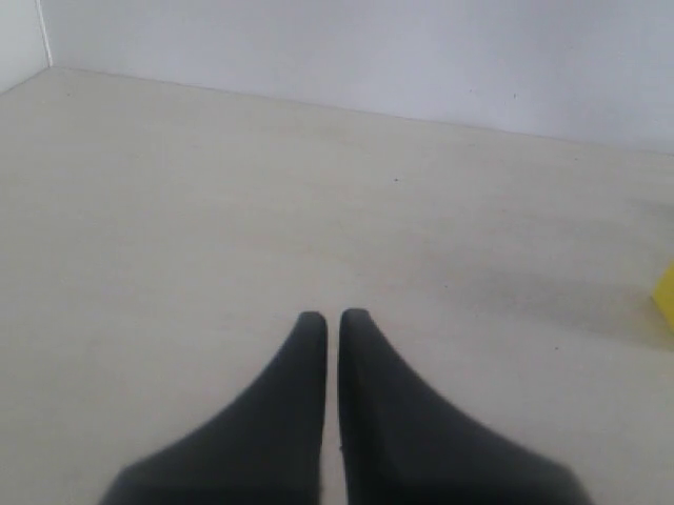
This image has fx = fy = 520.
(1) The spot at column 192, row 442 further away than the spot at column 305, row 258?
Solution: No.
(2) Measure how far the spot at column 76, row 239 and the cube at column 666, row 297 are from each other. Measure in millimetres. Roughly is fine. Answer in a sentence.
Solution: Taking depth into account, the spot at column 76, row 239 and the cube at column 666, row 297 are 467 mm apart.
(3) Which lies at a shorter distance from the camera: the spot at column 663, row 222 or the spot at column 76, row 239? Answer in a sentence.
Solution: In this photo, of the spot at column 663, row 222 and the spot at column 76, row 239, the one closer to the camera is the spot at column 76, row 239.
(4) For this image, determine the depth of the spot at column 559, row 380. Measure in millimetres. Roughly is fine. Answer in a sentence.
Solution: The distance from the camera to the spot at column 559, row 380 is 344 mm.
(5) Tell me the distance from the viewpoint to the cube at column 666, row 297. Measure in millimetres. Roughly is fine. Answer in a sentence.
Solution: From the lens, the cube at column 666, row 297 is about 406 mm away.
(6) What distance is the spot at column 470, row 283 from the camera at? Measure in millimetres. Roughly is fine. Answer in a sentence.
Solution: Relative to the camera, the spot at column 470, row 283 sits at a depth of 418 mm.
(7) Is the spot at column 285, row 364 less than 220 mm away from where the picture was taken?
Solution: Yes.
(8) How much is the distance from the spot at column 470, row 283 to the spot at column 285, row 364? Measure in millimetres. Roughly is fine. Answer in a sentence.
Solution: distance from the spot at column 470, row 283 to the spot at column 285, row 364 is roughly 350 mm
